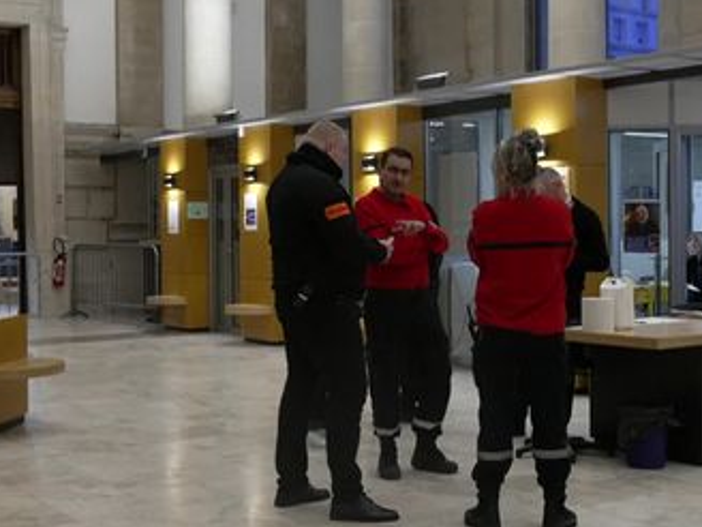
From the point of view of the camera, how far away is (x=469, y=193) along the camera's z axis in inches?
466

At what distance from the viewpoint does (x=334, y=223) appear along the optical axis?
529cm

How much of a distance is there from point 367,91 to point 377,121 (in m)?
5.53

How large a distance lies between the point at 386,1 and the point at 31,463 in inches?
636

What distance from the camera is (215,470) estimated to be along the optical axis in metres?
6.73

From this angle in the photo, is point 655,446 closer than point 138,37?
Yes

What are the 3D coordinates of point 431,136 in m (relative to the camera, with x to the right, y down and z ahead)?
(0.84, -1.34, 12.22)

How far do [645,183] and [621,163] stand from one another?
12.2 inches

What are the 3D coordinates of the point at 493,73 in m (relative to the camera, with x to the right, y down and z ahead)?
(2.41, -3.21, 19.61)

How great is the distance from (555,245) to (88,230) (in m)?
15.0

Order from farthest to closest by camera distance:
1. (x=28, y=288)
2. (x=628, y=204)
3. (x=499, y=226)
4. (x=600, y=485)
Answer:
(x=28, y=288) → (x=628, y=204) → (x=600, y=485) → (x=499, y=226)

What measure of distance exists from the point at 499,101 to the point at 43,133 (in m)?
9.79

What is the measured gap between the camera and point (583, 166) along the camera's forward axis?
10.2 m

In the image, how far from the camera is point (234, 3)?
20.4 m

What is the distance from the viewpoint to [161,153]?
16.6m

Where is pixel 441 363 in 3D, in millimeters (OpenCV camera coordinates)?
(513, 560, 6564)

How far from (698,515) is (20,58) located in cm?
1550

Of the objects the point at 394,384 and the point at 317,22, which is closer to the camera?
the point at 394,384

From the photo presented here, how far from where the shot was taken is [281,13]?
68.4 feet

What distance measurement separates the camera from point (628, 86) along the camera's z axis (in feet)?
33.6

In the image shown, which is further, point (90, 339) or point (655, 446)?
point (90, 339)

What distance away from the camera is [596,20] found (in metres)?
12.9

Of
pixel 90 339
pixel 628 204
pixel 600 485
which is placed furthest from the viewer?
pixel 90 339
